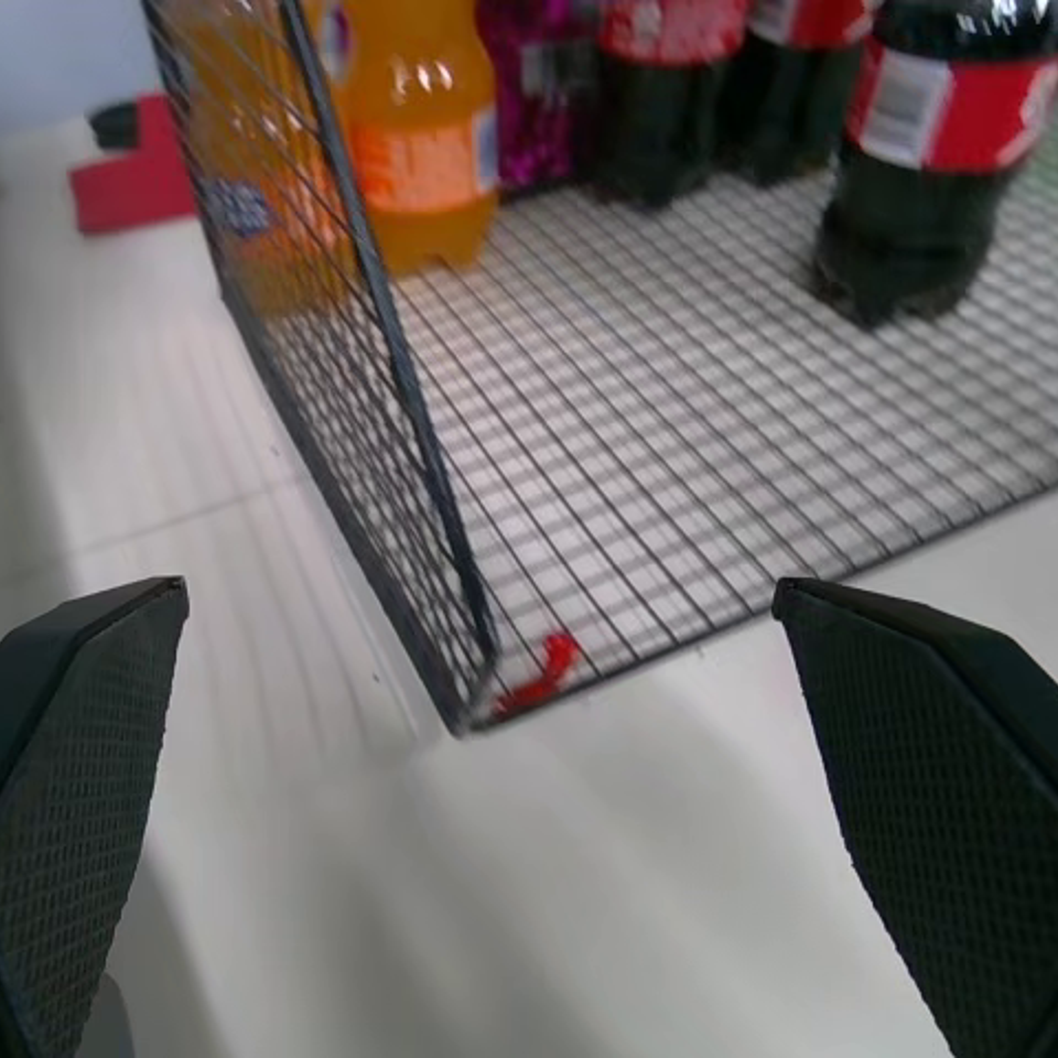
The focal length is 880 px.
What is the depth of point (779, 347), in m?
0.34
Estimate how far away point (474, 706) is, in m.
0.24
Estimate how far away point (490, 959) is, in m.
0.19
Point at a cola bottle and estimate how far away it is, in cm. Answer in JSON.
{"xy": [662, 49], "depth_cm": 35.1}
